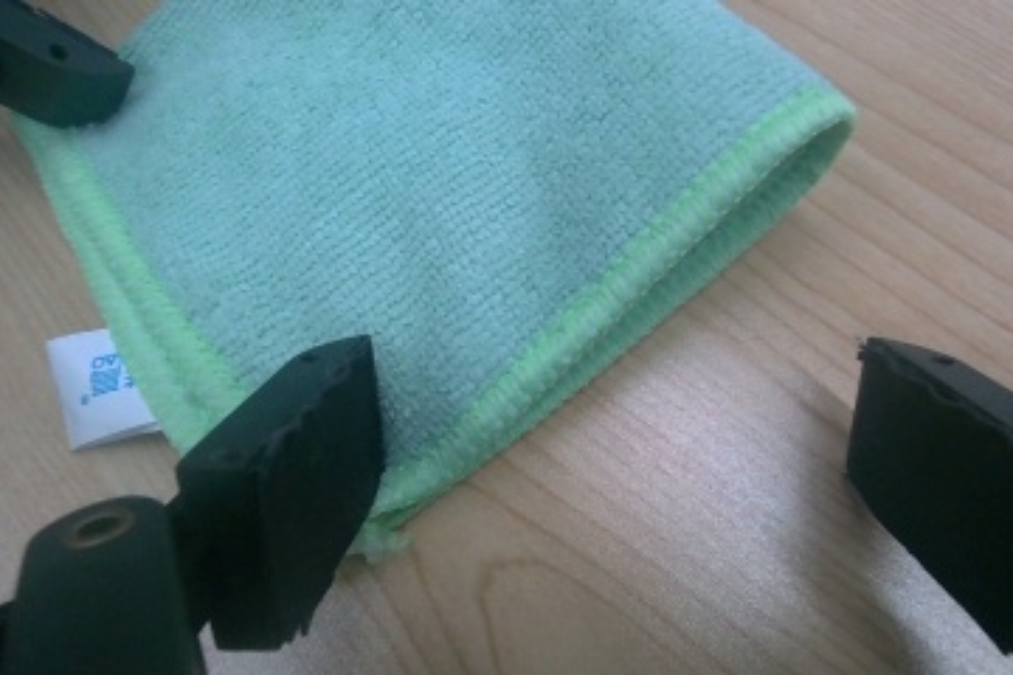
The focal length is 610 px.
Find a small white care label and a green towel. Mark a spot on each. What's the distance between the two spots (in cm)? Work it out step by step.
Small white care label: at (105, 412), depth ~ 10.9 cm
Green towel: at (460, 178), depth ~ 9.5 cm
Offset across the image ~ 7.6 cm
Depth offset = 10.9 - 9.5 = 1.4 cm
Straight-line distance = sqrt(offset across the image**2 + depth offset**2) = sqrt(7.6**2 + 1.4**2) = 7.7 cm
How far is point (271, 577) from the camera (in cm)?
6.1
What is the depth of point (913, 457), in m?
0.08
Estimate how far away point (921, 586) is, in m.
0.09
